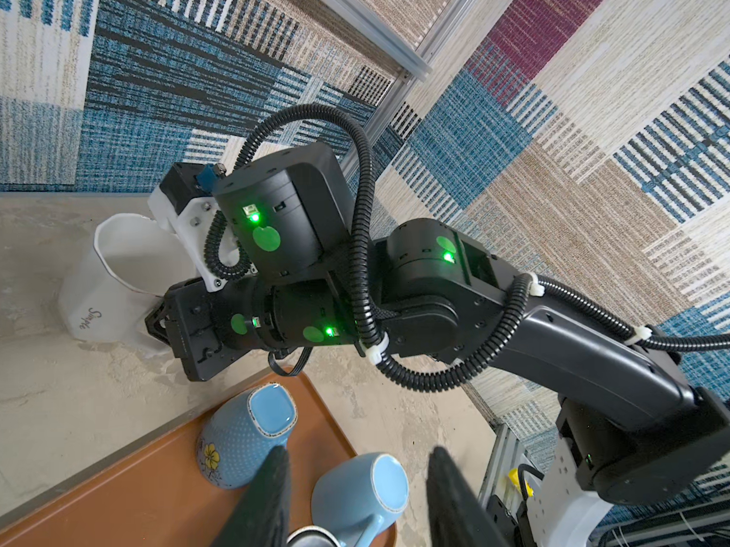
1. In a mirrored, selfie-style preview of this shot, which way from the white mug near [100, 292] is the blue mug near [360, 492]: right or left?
Left.
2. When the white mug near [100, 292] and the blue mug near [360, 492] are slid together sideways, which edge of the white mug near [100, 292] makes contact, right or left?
Right.
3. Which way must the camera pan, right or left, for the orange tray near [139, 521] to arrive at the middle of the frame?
Left.
